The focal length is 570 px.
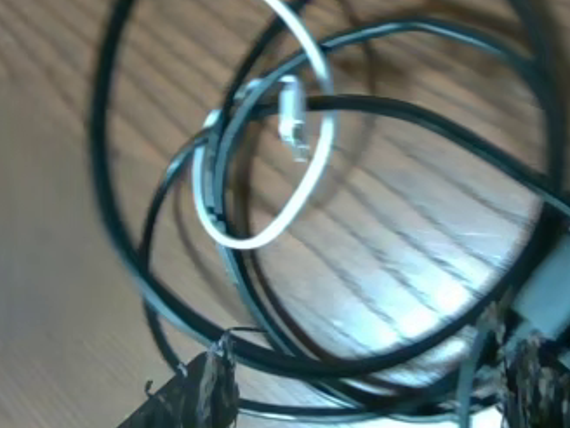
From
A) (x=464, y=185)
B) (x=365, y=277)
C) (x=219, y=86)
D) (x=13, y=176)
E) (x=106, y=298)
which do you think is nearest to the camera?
(x=464, y=185)

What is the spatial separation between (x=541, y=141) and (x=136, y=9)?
0.568 feet

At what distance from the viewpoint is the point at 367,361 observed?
0.610ft

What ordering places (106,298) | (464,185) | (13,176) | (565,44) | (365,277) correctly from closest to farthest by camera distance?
(565,44) → (464,185) → (365,277) → (106,298) → (13,176)

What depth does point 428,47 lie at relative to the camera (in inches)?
6.44

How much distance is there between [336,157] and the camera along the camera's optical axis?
7.41 inches

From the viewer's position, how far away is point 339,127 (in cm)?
18.6

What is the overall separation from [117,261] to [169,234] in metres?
0.039

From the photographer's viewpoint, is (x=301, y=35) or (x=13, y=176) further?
(x=13, y=176)

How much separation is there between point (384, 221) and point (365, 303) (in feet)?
0.096

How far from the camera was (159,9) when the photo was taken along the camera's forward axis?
9.11 inches

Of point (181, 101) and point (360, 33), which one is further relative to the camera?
point (181, 101)

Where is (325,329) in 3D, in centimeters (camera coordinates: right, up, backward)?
(1.5, -4.1, -20.0)

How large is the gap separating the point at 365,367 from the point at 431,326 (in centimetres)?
2.7

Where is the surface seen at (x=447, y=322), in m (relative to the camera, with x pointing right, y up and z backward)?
(0.050, -0.033, -0.169)

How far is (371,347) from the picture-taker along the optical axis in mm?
189

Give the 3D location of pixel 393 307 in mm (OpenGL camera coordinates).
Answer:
(36, -30, -182)

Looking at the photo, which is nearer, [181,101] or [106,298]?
[181,101]

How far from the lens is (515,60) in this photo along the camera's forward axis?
0.145 m

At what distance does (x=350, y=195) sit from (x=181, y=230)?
0.084 metres

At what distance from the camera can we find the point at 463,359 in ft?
0.507

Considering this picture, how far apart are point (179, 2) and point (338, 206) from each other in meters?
0.105

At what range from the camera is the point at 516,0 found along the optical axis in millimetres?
144
